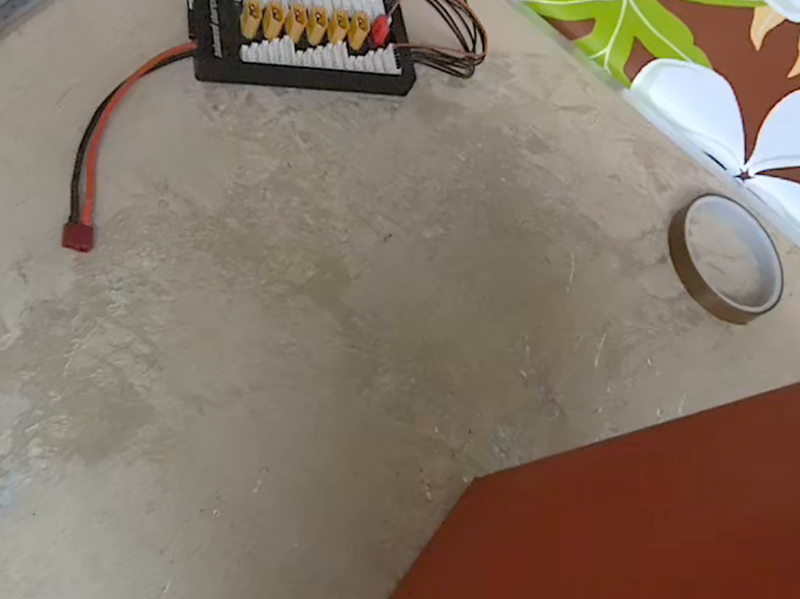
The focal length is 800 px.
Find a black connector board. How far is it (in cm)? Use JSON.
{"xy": [257, 31], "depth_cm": 47.8}
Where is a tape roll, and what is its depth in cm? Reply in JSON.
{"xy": [709, 209], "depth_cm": 58.1}
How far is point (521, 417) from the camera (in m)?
0.450
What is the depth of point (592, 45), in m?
0.642
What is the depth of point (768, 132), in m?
0.615
